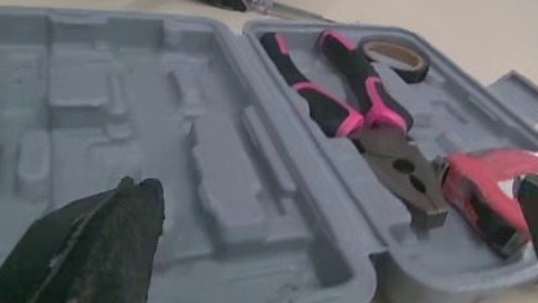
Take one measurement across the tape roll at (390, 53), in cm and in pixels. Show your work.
Real size ≈ 4.2 cm
Opposite edges: (369, 40), (426, 75)
Size in pixels = √((426 − 369)² + (75 − 40)²) = 67 px
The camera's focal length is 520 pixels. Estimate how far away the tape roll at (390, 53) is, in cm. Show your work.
Distance = focal length × real size / size in pixels = 520 × 4.2 / 67 = 32.6 cm
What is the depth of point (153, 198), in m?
0.094
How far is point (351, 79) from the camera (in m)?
0.274
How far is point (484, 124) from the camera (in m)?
0.262
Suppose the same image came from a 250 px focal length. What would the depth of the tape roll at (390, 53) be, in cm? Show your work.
Distance = focal length × real size / size in pixels = 250 × 4.2 / 67 = 15.7 cm
